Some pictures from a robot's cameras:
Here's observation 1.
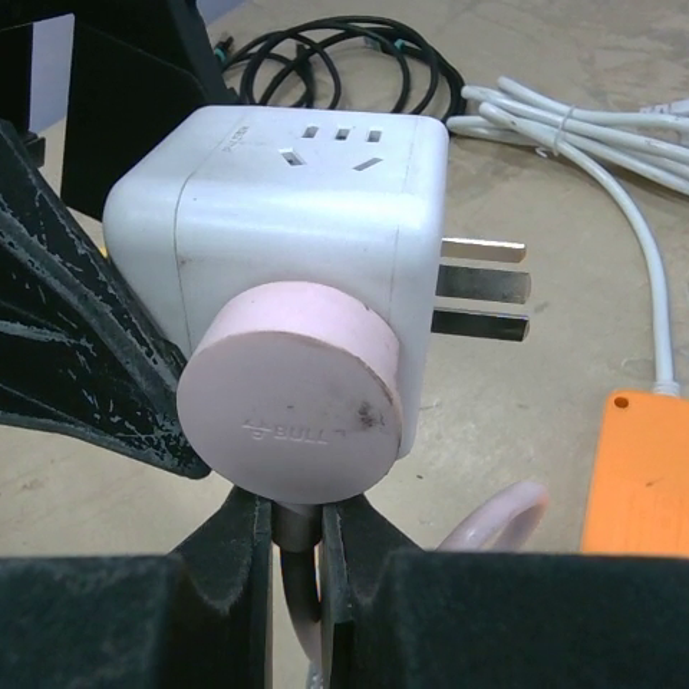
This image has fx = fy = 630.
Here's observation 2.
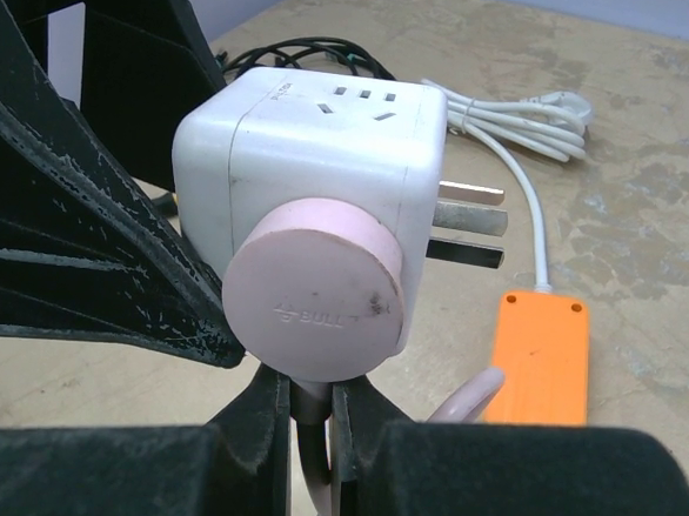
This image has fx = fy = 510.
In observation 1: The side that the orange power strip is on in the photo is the right.
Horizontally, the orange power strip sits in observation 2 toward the right.
